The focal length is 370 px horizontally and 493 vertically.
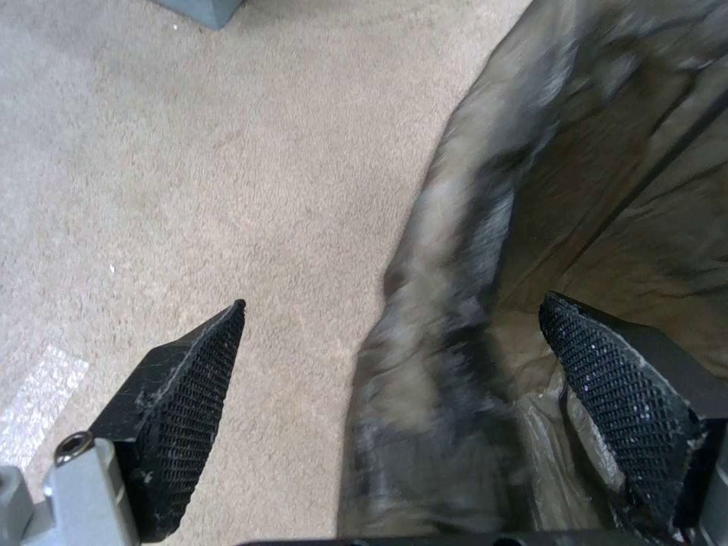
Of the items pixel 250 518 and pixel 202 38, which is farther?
pixel 202 38

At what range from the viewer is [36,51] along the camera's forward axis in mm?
487

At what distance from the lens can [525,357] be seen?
0.315m

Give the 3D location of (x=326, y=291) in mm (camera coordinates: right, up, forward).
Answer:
(-37, -12, 381)

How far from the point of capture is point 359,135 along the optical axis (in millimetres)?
446

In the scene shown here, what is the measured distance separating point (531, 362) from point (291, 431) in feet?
0.708

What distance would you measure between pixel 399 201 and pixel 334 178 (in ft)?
0.254

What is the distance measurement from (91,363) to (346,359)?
0.247m

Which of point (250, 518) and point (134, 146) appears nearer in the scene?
point (250, 518)

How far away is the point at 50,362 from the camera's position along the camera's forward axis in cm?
35.5

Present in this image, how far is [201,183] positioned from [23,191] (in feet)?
0.663

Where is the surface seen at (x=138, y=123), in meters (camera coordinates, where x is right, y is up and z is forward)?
(-0.274, 0.140, 0.450)

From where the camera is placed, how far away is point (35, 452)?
32.8cm

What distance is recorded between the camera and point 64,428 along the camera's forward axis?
33.5 centimetres

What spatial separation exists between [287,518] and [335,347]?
0.119 m

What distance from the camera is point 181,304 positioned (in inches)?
14.77

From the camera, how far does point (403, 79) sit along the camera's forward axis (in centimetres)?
47.5

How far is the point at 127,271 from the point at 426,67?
399 mm

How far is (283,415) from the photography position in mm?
340

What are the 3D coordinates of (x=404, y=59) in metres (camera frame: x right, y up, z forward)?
(0.056, 0.214, 0.487)
